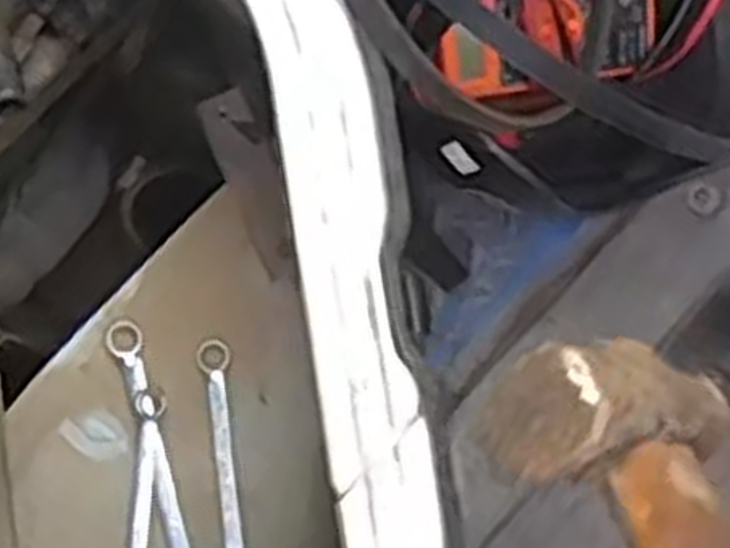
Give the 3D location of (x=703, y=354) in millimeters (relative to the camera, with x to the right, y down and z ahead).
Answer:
(229, 55, 893)

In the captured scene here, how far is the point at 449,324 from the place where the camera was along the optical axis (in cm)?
78.7

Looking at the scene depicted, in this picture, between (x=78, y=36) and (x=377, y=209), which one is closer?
(x=377, y=209)

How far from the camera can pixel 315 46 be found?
1.881 feet

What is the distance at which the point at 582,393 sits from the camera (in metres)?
0.420

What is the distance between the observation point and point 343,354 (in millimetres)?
557

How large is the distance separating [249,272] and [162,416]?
0.102 metres

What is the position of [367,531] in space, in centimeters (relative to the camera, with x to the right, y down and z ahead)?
(0.1, 10.8, 54.3)

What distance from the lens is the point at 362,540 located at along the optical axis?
1.781 feet

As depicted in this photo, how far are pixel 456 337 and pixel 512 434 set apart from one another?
34.8 cm

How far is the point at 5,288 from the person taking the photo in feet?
3.333

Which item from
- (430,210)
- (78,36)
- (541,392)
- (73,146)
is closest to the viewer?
(541,392)

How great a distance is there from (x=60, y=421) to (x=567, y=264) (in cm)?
32.5

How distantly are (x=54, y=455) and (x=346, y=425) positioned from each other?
0.281m

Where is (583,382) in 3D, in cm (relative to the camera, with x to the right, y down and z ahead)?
(7.0, 3.5, 42.0)

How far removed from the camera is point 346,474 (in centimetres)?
55.0

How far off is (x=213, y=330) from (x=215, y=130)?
12.6cm

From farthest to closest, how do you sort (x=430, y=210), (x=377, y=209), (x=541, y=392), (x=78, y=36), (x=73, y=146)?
(x=73, y=146)
(x=430, y=210)
(x=78, y=36)
(x=377, y=209)
(x=541, y=392)

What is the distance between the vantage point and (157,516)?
769 millimetres

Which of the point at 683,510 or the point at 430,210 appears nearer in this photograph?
the point at 683,510

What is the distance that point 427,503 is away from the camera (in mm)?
544

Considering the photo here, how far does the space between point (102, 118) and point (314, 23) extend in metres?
0.454
